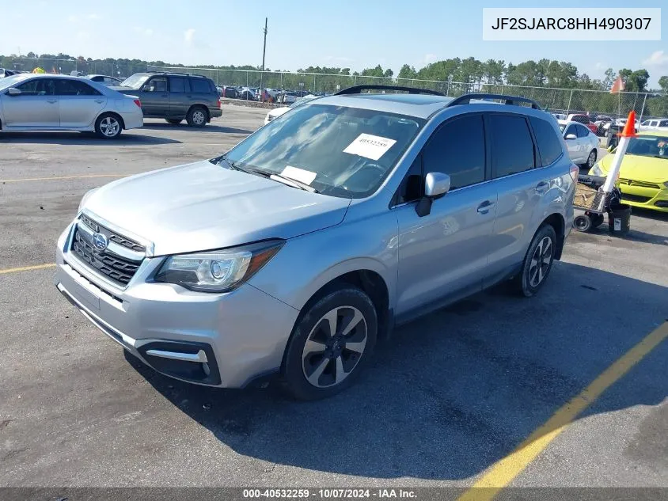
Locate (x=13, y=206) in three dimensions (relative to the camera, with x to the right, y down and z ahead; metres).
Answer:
(-4.30, -0.58, 7.70)

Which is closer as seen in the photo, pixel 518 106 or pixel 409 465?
pixel 409 465

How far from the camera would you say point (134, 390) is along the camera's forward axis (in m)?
3.65

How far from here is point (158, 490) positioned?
2833 millimetres

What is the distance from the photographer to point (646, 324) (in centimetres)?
554

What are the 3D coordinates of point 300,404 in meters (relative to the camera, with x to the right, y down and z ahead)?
(-0.21, 0.97, 3.65)

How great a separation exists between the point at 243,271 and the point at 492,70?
54433mm

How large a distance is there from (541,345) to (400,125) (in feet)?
7.24

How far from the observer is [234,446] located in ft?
10.5

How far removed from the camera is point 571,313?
5.62m

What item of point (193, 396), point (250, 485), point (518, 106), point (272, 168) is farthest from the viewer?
point (518, 106)

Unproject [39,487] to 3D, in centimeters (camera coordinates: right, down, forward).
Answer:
(-143, 115, 279)

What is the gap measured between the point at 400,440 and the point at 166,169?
9.06 feet

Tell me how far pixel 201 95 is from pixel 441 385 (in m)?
18.2

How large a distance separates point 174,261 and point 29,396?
135 centimetres

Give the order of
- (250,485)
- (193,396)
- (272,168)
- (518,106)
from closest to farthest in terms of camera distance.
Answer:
(250,485) < (193,396) < (272,168) < (518,106)

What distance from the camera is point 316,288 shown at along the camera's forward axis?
10.9ft

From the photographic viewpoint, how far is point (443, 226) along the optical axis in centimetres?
422

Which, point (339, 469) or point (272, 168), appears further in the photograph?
point (272, 168)

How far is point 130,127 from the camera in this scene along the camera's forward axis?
613 inches

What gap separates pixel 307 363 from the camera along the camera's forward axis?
3529 mm

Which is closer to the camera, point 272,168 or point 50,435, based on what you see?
point 50,435

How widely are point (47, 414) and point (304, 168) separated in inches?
89.6
